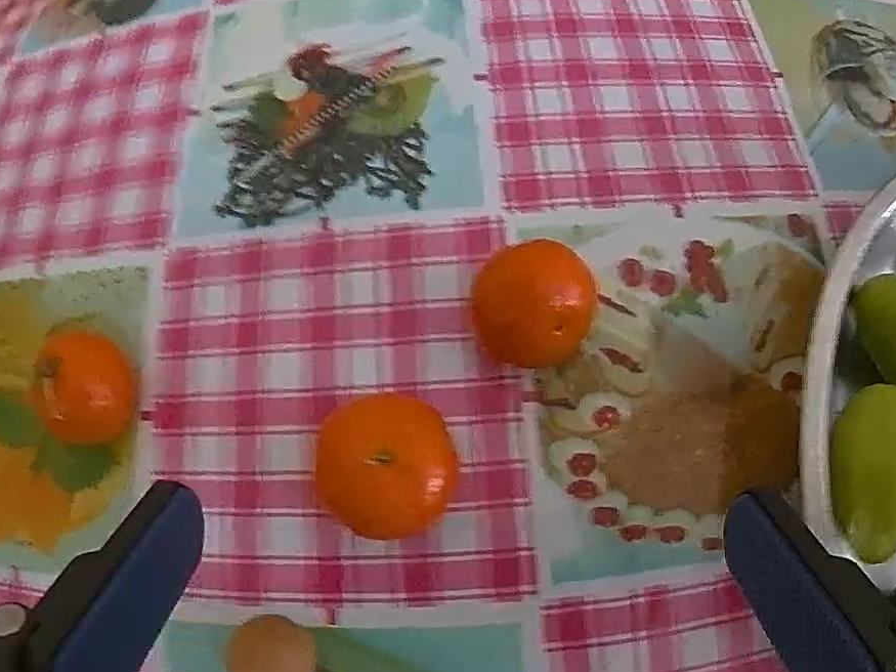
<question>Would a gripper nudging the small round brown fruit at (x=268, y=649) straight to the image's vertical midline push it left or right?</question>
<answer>right</answer>
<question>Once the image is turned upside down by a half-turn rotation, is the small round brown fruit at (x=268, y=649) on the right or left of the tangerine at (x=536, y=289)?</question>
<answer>right</answer>
